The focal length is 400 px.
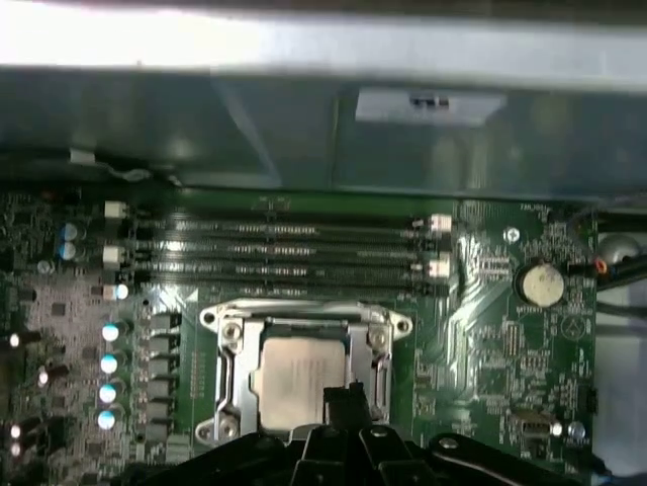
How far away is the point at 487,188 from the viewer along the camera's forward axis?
6.89 inches

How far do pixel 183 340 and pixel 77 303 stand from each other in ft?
0.182

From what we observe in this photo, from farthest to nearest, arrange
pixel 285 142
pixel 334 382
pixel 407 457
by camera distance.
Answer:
pixel 334 382 → pixel 285 142 → pixel 407 457

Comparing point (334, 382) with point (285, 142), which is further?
point (334, 382)

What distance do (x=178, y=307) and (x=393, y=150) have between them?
13.0cm

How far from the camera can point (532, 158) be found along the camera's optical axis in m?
0.125

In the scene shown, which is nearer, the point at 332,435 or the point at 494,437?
the point at 332,435

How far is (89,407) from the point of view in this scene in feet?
0.635

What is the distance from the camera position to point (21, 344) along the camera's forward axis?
186 mm

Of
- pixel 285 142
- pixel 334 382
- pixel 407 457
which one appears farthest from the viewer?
pixel 334 382

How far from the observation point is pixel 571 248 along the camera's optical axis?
0.197 metres

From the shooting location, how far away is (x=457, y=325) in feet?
0.642

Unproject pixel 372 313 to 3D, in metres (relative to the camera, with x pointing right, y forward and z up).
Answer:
(0.024, 0.192, -0.031)

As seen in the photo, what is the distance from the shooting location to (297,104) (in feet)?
0.303

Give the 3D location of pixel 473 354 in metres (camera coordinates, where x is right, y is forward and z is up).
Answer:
(0.074, 0.195, -0.053)

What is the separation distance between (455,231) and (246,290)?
10.6 cm

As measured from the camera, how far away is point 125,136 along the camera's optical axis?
12.8 centimetres

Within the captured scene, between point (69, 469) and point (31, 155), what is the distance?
0.151 m

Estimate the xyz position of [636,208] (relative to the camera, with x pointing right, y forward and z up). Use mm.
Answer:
(166, 209, 21)

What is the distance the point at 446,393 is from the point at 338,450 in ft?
0.370

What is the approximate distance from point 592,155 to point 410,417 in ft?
0.456

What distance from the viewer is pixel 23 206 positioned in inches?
7.69

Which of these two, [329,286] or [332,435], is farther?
[329,286]
